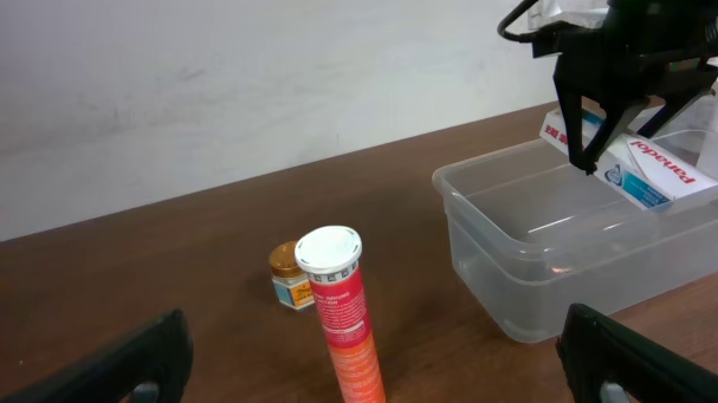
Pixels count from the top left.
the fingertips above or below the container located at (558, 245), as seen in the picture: below
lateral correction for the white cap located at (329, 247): left
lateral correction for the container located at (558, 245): right
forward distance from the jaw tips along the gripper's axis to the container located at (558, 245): 13.0 centimeters
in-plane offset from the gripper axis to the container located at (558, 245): 11.3 centimeters to the right; 6.4 centimeters down
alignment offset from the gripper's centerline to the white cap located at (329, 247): 2.3 centimeters to the left; 3.3 centimeters down
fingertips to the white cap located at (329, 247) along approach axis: 8.3 centimeters
